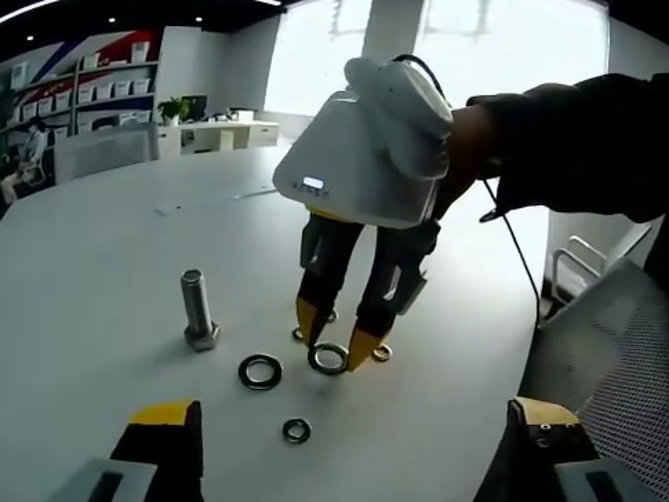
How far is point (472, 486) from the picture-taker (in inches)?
5.40

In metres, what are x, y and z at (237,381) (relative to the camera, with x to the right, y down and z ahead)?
(-0.076, 0.099, 0.202)

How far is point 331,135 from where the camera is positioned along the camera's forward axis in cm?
11.1

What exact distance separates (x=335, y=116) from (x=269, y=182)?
648 mm

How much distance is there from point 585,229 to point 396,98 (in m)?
2.937

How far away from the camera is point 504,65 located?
211.1 centimetres

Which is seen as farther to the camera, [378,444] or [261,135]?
[261,135]

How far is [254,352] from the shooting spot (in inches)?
9.14

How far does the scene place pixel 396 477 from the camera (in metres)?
0.146

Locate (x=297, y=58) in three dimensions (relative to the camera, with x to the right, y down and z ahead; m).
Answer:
(-0.566, -2.849, 3.608)

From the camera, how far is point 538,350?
277mm

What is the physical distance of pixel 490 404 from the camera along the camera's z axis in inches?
8.16

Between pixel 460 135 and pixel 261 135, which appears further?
pixel 261 135

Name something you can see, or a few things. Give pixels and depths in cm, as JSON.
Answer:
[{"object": "small washer", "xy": [295, 429], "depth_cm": 17.2}, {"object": "upright silver bolt", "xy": [197, 306], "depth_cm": 21.2}, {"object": "large washer", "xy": [258, 373], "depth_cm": 21.2}]

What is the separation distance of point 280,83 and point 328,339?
4572mm

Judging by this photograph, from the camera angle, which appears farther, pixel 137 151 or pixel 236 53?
pixel 236 53

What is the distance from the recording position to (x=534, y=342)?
0.299 meters

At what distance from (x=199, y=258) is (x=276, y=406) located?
0.782 feet
